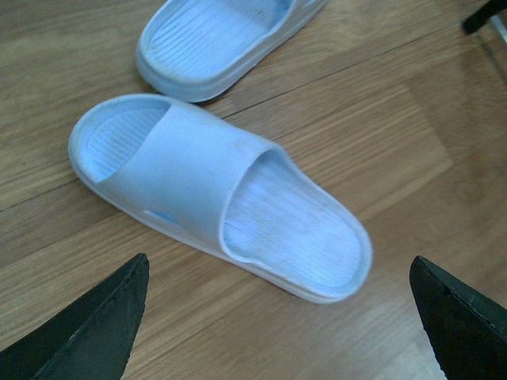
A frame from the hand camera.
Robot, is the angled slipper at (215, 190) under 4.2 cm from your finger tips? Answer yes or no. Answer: no
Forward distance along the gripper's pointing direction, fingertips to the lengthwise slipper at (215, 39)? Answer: 21.3 cm
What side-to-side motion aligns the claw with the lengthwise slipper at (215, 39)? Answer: left 4.1 cm
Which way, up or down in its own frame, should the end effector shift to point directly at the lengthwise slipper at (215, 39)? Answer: up
